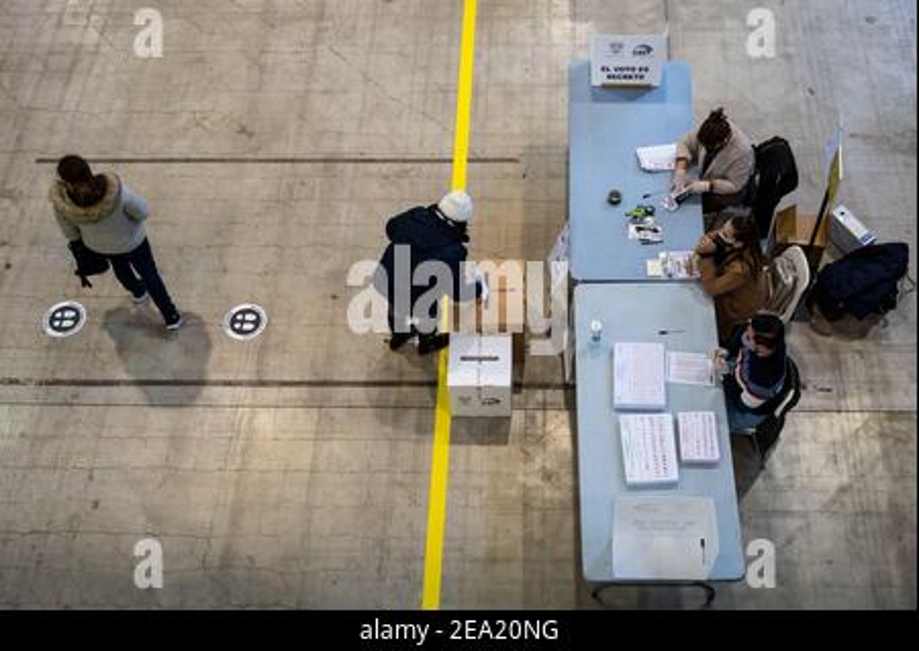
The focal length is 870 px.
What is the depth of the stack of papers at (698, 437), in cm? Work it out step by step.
Edges: (698, 411), (698, 464)
Actual span ≈ 30.2 cm
Span in the image = 464 - 411 = 53 px
Depth = focal length * actual span / span in the image = 870 * 30.2 / 53 = 495.7 cm
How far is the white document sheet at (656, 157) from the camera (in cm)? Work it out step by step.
Edges: (636, 159), (676, 156)
Actual span ≈ 27.6 cm
Span in the image = sqrt((676 - 636)^2 + (159 - 156)^2) = 40 px
Depth = focal length * actual span / span in the image = 870 * 27.6 / 40 = 600.3 cm
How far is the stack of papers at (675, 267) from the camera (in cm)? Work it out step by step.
Edges: (645, 265), (697, 265)
Actual span ≈ 33.6 cm
Span in the image = 697 - 645 = 52 px
Depth = focal length * actual span / span in the image = 870 * 33.6 / 52 = 562.2 cm
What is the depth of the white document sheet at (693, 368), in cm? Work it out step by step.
Edges: (665, 367), (714, 371)
Actual span ≈ 29.7 cm
Span in the image = sqrt((714 - 665)^2 + (371 - 367)^2) = 49 px
Depth = focal length * actual span / span in the image = 870 * 29.7 / 49 = 527.3 cm
